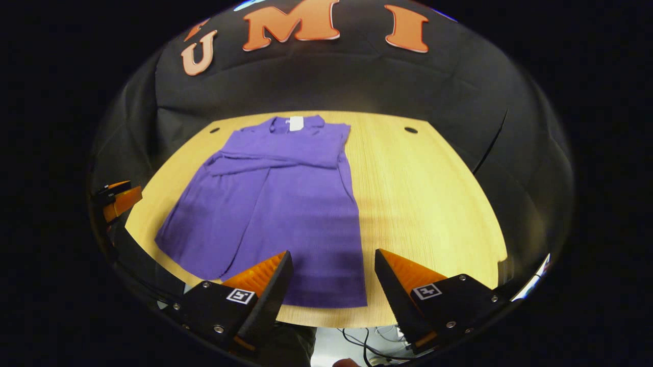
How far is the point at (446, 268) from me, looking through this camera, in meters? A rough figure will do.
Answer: 0.18 m
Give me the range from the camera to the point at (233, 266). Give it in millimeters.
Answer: 187 mm
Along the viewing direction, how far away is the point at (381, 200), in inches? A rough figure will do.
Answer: 12 in
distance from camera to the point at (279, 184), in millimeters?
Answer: 307 mm
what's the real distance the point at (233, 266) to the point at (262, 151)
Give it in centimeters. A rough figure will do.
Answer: 30 cm
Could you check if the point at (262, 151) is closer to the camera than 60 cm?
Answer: Yes
